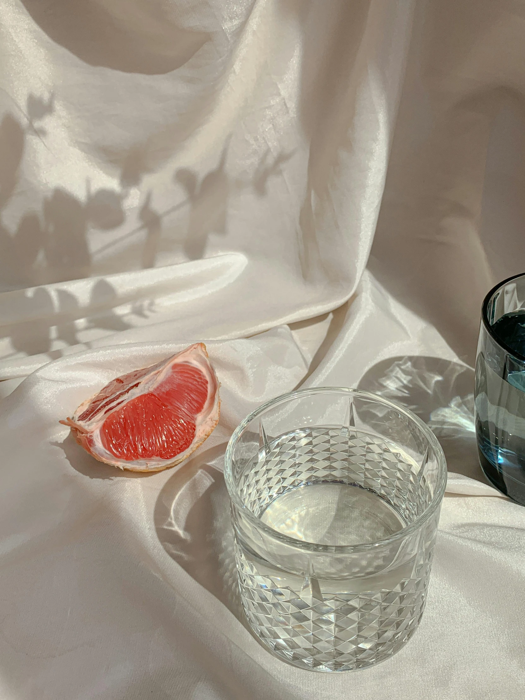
Q: which of the glass rim at pixel (318, 546) and the grapefruit wedge does the camera see from farther away
A: grapefruit wedge
Q: Straight-line distance, the grapefruit wedge at pixel (151, 413) to the clear drinking glass at pixel (334, 523) in metres? Leave out the unit.
A: 0.102
Q: How far away does the clear drinking glass at pixel (334, 523) sit from the point where this was shot in metres? Leave out the unit.
A: 0.442
Q: how far between the surface at (265, 22) and the glass rim at pixel (318, 546)
[metres] Leave out the unit.
A: 0.297
Q: If I'm looking through this camera, how far away is the surface at (265, 22) in metres? Leave out the unit.
A: 0.557
